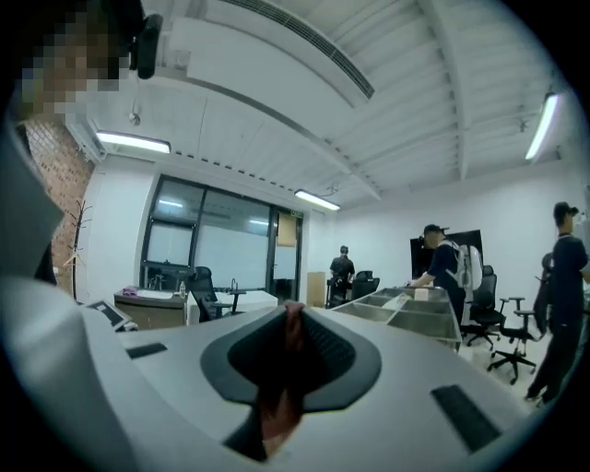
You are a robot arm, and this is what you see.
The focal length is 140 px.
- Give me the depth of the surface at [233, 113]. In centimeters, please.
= 130.1
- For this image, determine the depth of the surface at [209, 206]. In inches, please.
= 103.6
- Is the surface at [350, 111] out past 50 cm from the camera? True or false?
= True
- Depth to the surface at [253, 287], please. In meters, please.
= 2.918
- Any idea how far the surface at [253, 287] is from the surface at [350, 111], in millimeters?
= 3472
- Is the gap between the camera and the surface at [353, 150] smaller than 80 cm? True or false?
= False
